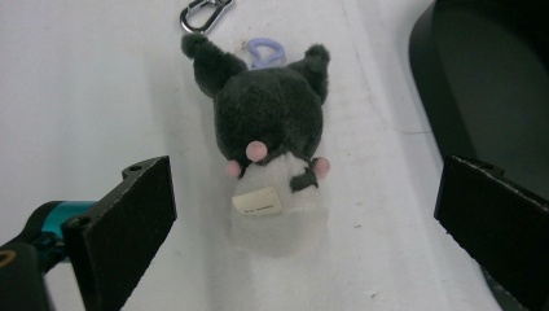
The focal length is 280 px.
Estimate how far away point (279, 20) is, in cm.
22.0
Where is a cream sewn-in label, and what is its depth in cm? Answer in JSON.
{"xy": [257, 204], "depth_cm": 11.7}
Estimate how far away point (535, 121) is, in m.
0.232
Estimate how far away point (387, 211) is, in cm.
19.1
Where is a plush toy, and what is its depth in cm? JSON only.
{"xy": [269, 100], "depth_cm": 13.8}
